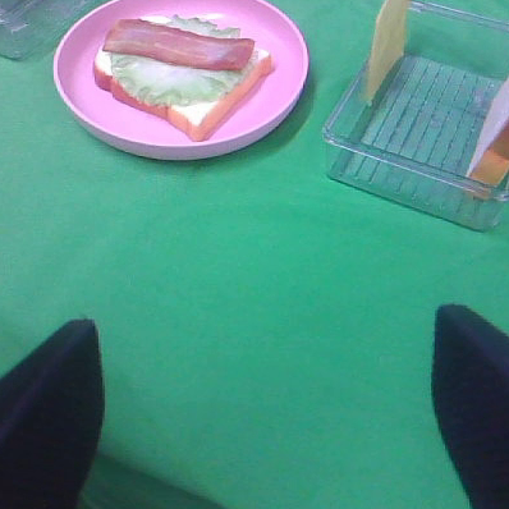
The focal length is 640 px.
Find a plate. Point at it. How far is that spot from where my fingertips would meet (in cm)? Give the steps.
Where the fingertips would meet: at (260, 356), depth ≈ 12.0 cm
Plate: at (128, 129), depth ≈ 49.7 cm
Ahead = object depth - fingertip depth = 49.7 - 12.0 = 37.7 cm
Right of the fingertips ≈ -10.2 cm
Down from the fingertips ≈ -7.9 cm
Straight-line distance = sqrt(ahead^2 + right^2 + down^2) = sqrt(37.7^2 + (-10.2)^2 + (-7.9)^2) = 39.8 cm
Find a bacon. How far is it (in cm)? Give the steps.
Pixel: (174, 46)
Opposite edges: (109, 33), (250, 58)
Apparent size = sqrt((250 - 109)^2 + (58 - 33)^2) = 143 px
Physical size ≈ 12.0 cm
Distance = focal length * physical size / apparent size = 640 * 12.0 / 143 = 53.7 cm
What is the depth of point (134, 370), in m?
0.37
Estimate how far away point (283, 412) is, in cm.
35.6
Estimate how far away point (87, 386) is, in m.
0.11
